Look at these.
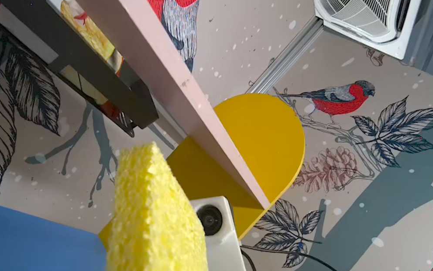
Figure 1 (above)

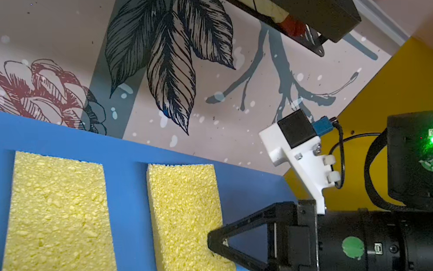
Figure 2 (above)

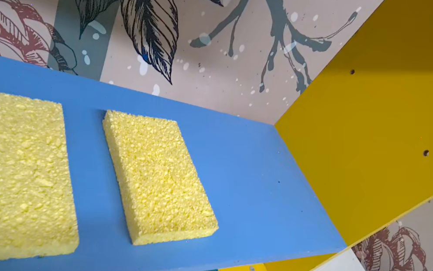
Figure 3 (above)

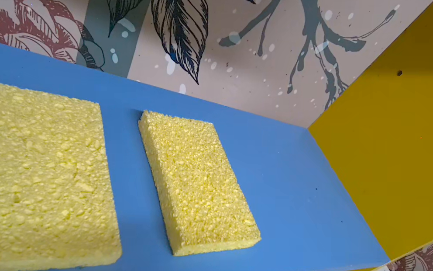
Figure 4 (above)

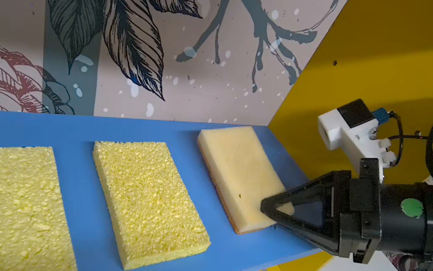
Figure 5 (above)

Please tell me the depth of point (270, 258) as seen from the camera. ~284 mm.
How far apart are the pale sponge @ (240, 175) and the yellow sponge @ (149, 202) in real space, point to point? ~111 mm.
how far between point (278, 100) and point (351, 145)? ~504 mm.
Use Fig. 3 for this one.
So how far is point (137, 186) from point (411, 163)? ~289 mm.
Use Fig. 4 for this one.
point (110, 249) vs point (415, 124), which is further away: Point (415, 124).
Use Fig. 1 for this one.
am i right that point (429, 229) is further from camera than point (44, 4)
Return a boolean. True
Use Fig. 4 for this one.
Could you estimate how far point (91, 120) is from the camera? ~213 mm.
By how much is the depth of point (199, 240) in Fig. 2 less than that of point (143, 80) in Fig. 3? 293 mm.
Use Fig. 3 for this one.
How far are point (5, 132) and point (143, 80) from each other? ~394 mm.
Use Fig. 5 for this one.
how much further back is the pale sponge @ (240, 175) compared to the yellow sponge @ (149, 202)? ~71 mm.
